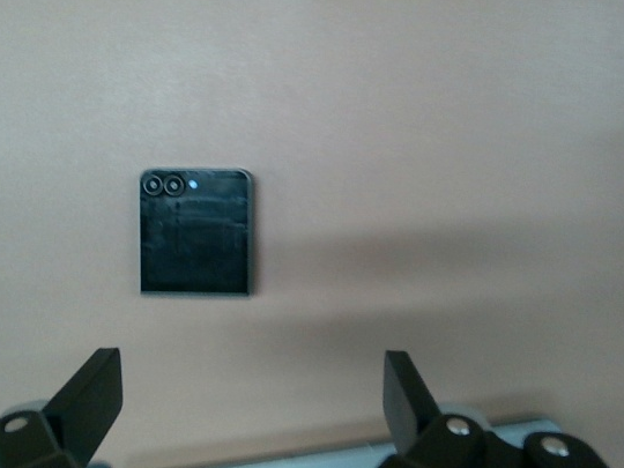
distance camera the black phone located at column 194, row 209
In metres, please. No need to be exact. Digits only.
0.28

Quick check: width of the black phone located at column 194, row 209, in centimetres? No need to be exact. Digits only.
7

